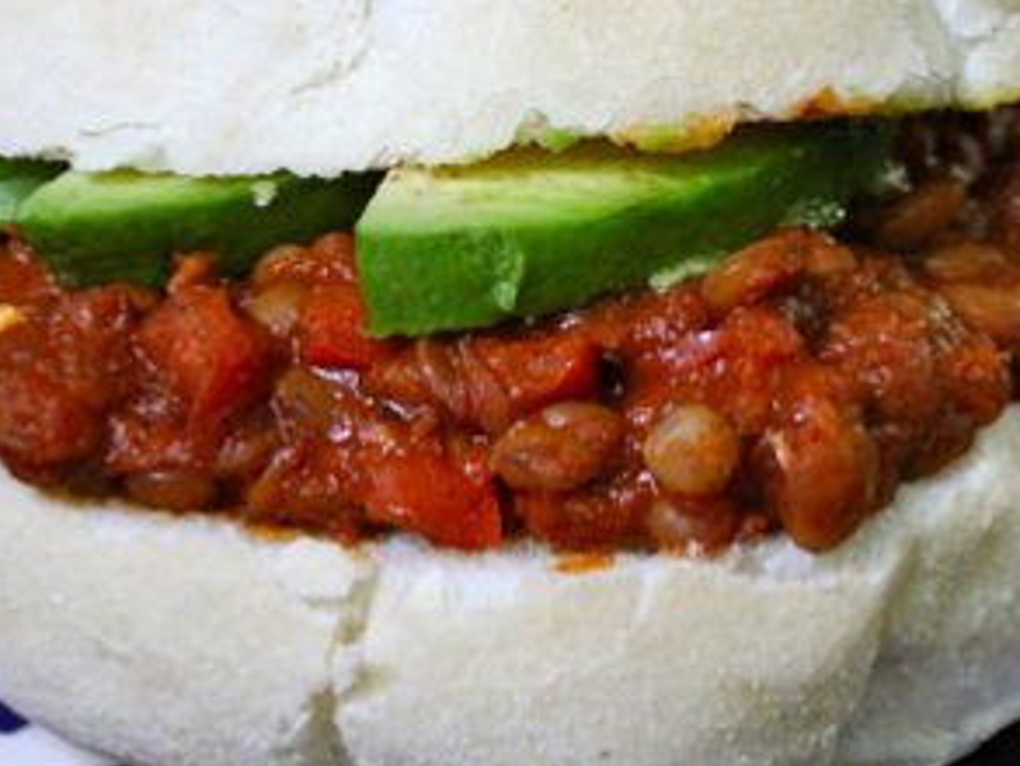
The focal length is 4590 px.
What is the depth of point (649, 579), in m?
0.371
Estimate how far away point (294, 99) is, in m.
0.377
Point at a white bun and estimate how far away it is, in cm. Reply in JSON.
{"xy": [541, 635], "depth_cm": 37.1}
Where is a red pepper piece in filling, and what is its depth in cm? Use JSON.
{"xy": [207, 356], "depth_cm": 37.9}
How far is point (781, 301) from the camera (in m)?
0.384
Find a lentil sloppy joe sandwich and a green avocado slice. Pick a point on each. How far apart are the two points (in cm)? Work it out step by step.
Lentil sloppy joe sandwich: at (513, 248), depth ≈ 37.0 cm
Green avocado slice: at (593, 217), depth ≈ 37.3 cm
Gap across the image ≈ 0.7 cm
Depth gap = 37.3 − 37.0 = 0.3 cm
Distance = √(gap across the image² + depth gap²) = √(0.7² + 0.3²) = 0.8 cm
